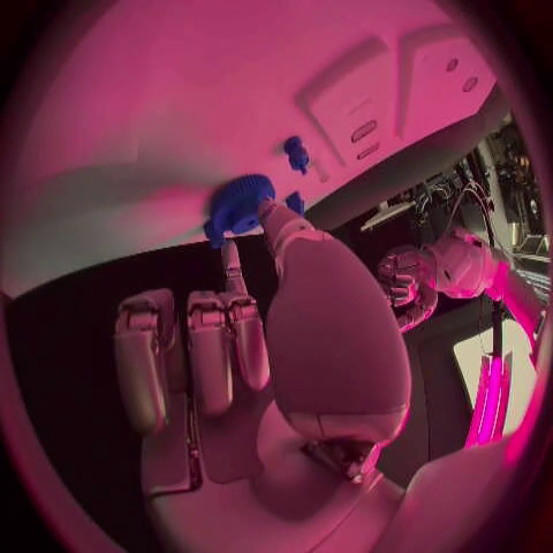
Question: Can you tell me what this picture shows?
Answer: A robot hand with jointed fingers is touching a blue ridged object beside a pale surface, with another robot hand off to the right, all in pinkish light.

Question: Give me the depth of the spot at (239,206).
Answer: 12.1cm

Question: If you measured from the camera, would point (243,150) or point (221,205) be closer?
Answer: point (243,150)

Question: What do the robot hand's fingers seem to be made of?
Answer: Metal and hard plastic

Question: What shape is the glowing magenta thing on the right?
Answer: A long, narrow strip

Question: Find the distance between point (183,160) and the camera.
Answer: 6.8cm

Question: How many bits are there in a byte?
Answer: Eight

